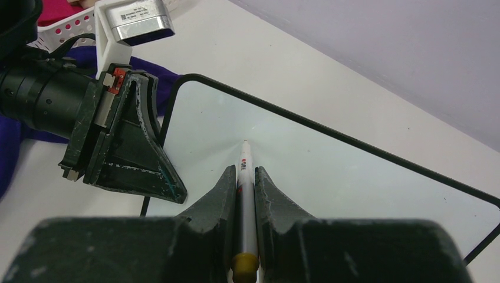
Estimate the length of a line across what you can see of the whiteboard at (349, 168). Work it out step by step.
True size ~ 24.5 cm
Endpoints: (164, 144), (458, 183)
Size in the image = sqrt((458 - 164)**2 + (183 - 144)**2) = 297 px
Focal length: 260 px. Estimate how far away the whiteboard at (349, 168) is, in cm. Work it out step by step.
Depth = focal length * true size / size in the image = 260 * 24.5 / 297 = 21.4 cm
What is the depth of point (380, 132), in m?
0.49
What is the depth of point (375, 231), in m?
0.03
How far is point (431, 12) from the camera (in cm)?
44.0
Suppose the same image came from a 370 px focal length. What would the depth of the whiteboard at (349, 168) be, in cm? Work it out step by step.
Depth = focal length * true size / size in the image = 370 * 24.5 / 297 = 30.5 cm
